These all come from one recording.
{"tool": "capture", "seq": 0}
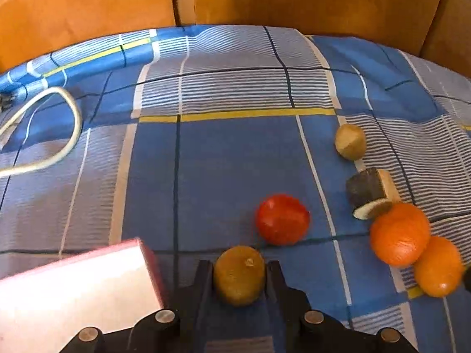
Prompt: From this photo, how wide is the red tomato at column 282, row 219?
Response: 3.1 cm

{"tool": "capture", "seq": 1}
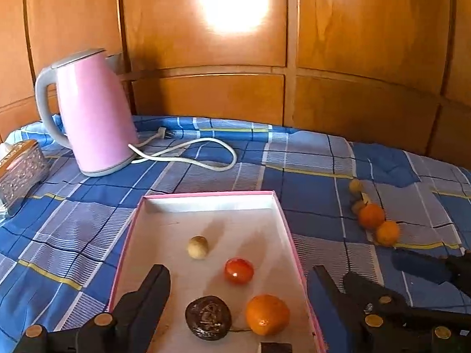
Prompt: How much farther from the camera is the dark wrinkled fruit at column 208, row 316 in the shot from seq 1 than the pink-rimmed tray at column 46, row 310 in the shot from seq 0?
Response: 9.8 cm

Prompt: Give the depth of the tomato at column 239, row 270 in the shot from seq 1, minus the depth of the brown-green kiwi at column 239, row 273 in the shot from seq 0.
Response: 14.6 cm

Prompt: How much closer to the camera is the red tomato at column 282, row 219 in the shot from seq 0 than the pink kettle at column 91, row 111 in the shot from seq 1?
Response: 25.2 cm

